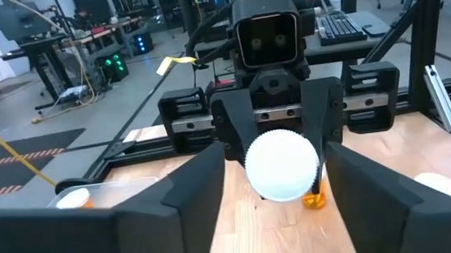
- 16 millimeters of clearance, enough for the white cap at (x=281, y=158)? Answer yes or no.
- no
- the depth at the white cap at (x=281, y=158)?
- Around 94 millimeters.
